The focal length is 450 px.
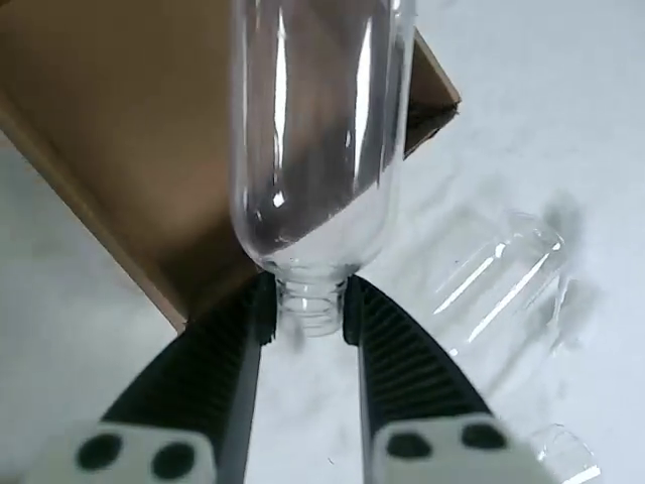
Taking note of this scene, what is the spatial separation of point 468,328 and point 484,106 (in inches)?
5.27

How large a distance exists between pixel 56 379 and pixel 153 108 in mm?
135

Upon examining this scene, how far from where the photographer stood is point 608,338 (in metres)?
0.294

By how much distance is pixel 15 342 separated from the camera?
20.4cm

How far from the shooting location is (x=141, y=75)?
0.224 m

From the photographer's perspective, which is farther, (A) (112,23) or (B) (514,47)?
(B) (514,47)

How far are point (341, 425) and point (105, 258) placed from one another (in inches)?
5.78

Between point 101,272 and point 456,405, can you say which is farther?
point 101,272

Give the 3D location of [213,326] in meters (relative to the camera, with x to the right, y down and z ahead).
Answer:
(-0.029, 0.020, 0.111)

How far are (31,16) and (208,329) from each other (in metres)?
0.196

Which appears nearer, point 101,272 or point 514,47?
point 101,272

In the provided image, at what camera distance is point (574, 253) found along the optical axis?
28.9 centimetres

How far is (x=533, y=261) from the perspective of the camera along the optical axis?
281mm

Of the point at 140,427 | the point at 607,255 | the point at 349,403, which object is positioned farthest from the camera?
the point at 607,255

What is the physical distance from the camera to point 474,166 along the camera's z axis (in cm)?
27.3

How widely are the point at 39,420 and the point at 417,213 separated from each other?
0.701 ft

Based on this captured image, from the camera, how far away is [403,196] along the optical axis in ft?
0.851

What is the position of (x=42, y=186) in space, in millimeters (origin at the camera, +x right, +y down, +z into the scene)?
(-133, -26, 210)

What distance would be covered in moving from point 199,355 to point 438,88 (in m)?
0.172

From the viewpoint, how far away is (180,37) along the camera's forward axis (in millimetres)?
229

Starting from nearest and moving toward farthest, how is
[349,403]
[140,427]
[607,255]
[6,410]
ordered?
1. [140,427]
2. [6,410]
3. [349,403]
4. [607,255]

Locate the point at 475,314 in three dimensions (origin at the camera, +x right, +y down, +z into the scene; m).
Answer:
(0.084, 0.042, 0.268)

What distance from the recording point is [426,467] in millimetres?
73
